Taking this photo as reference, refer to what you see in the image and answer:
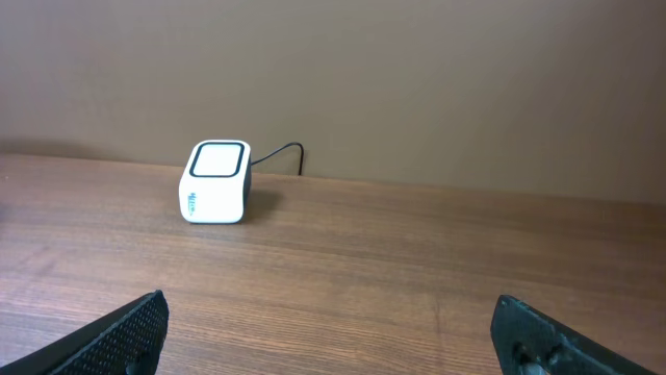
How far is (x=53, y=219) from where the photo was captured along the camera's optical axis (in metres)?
0.486

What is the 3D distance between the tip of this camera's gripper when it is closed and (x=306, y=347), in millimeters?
236

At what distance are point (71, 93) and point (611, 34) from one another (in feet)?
3.030

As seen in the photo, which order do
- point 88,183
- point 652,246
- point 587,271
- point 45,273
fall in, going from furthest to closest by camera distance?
point 88,183
point 652,246
point 587,271
point 45,273

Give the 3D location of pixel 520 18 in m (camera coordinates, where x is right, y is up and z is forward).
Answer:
(0.280, 0.246, 0.490)

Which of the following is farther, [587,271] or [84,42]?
[84,42]

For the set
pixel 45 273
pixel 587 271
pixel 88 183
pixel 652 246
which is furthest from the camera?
pixel 88 183

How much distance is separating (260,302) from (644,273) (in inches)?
18.33

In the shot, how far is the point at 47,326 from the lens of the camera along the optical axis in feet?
1.033

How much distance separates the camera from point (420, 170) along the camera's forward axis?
0.615 meters

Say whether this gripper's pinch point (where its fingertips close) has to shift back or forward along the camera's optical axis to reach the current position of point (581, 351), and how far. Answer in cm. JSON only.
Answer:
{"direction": "back", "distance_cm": 3.1}

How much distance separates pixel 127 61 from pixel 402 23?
1.587 ft

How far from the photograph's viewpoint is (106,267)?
39.3cm

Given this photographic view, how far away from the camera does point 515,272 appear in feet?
1.336

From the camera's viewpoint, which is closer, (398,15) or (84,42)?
(398,15)

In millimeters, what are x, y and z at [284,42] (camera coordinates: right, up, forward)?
(-74, 236, 550)

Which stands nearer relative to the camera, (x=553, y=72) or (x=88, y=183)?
(x=553, y=72)

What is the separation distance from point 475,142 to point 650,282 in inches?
11.57

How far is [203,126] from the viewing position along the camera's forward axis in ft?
2.094

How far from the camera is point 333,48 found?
1.782 feet

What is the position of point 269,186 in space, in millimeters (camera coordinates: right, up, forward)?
(-108, -1, 600)

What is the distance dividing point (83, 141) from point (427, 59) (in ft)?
2.268

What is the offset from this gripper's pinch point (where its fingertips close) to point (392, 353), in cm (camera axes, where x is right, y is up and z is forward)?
(5.7, -11.4, 20.5)

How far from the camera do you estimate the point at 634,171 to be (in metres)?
0.563

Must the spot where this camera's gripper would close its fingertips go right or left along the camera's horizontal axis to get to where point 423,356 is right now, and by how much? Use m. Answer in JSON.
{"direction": "right", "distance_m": 0.083}

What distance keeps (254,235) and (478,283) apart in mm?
288

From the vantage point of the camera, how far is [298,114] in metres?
0.601
